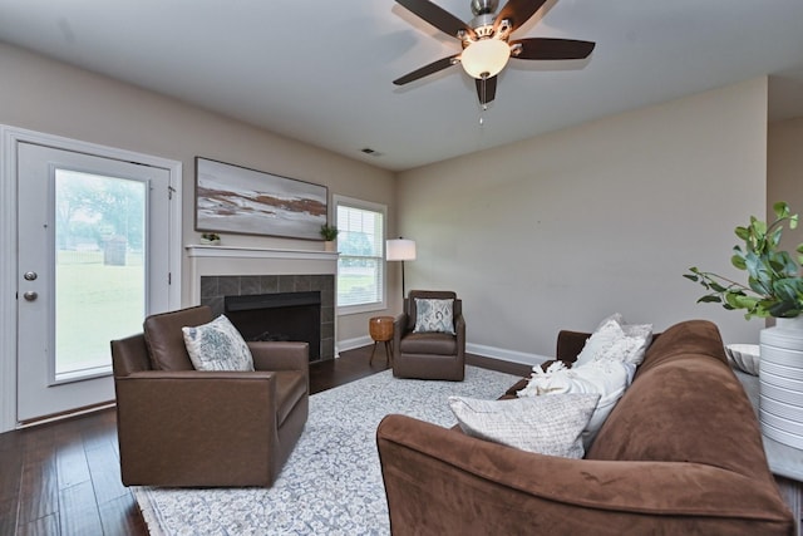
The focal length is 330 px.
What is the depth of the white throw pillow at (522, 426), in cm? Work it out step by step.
Edge pixels: (448, 404), (597, 404)
True size ≈ 38.7 cm
Size in the image = 597 - 448 = 149 px
Distance = focal length × true size / size in the image = 330 × 38.7 / 149 = 85.7 cm
